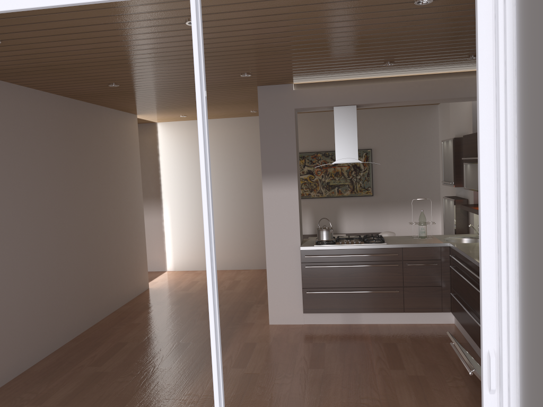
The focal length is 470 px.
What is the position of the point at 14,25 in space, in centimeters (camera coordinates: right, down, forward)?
(-151, -105, 277)

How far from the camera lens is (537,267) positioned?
1.68 metres

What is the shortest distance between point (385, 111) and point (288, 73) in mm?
3727

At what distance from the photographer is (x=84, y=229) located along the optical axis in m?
5.57

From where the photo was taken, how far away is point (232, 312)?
5.91 metres

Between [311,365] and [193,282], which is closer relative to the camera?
[311,365]

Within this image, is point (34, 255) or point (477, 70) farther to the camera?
point (34, 255)

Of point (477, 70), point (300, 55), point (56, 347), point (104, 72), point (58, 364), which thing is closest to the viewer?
point (477, 70)

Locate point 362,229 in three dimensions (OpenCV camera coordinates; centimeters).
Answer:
(156, 44, 809)

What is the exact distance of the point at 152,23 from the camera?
2852 millimetres

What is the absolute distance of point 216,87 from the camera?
5131 mm

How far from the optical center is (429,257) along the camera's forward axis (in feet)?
16.5

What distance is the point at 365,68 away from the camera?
14.8 ft

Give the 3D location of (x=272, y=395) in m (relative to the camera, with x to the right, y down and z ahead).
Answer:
(0.01, 1.52, 3.72)

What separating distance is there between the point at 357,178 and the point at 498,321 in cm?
633

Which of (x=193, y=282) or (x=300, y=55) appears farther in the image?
(x=193, y=282)

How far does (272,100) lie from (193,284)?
3.59m

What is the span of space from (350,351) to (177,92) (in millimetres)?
3353

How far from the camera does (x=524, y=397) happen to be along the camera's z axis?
1728 mm

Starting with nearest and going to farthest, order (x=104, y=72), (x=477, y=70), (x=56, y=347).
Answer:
(x=477, y=70), (x=104, y=72), (x=56, y=347)

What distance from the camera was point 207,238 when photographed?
6.13 feet

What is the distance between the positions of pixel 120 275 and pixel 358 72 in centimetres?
411

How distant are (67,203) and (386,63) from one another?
12.1 feet
